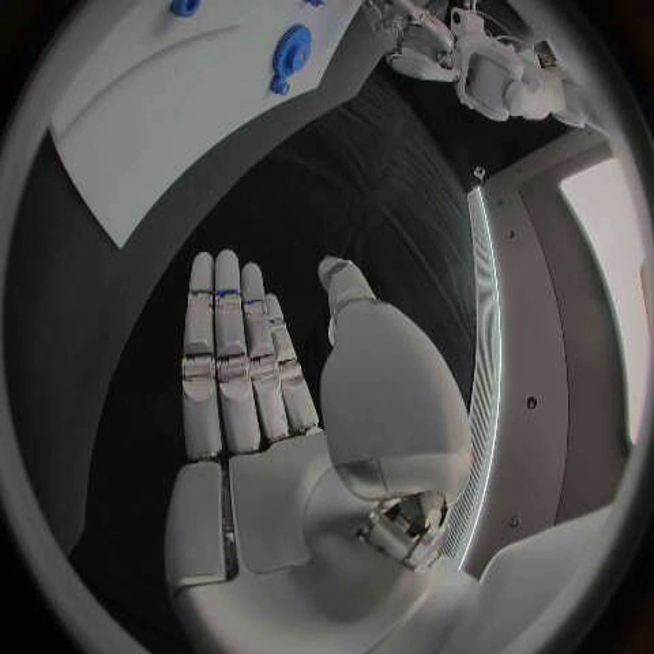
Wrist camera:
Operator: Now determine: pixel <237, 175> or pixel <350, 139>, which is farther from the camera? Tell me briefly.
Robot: Pixel <350, 139>.
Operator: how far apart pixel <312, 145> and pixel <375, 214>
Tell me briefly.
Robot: Roughly 0.402 m.
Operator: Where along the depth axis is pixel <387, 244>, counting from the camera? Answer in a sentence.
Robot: I'd say 0.820 m.
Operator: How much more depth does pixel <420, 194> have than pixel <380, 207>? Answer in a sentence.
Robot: Pixel <420, 194> sits 0.285 m further back.
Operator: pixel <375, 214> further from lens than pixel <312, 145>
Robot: Yes
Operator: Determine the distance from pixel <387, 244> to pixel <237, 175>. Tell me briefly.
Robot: Just about 0.733 m.
